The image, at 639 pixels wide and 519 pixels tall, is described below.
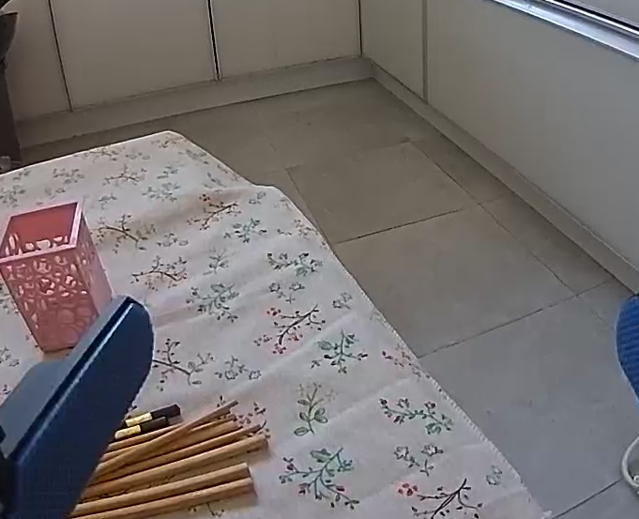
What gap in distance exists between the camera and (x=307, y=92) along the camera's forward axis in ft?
5.124

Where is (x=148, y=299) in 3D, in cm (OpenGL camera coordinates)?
(-15.5, -4.1, -51.4)

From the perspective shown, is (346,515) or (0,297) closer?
(346,515)

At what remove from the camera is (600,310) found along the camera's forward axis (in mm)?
798

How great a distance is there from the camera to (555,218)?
37.84 inches

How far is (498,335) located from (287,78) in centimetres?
100.2

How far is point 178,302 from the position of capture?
1.660ft

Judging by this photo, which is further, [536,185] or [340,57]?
[340,57]

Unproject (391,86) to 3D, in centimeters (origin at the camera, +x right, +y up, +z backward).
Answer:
(19.2, 46.1, -149.5)

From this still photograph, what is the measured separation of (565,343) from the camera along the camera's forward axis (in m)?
0.762

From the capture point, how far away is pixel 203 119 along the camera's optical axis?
4.855ft

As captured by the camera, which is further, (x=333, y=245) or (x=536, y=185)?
(x=333, y=245)

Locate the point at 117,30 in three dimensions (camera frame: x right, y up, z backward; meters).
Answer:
(-0.516, 0.541, -1.295)

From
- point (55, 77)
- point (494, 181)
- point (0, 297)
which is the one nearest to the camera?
point (0, 297)

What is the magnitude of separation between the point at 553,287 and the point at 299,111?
86.5cm

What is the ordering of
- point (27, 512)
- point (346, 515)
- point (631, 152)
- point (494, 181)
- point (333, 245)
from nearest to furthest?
point (27, 512)
point (346, 515)
point (631, 152)
point (333, 245)
point (494, 181)

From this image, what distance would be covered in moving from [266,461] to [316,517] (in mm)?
56

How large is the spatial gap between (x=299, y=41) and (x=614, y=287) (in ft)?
3.391

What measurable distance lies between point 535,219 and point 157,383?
0.783 meters

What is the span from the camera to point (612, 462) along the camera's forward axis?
1.966 ft

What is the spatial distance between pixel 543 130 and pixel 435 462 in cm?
65.6

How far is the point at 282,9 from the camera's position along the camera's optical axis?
1.393m

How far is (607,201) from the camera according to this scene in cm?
75.1
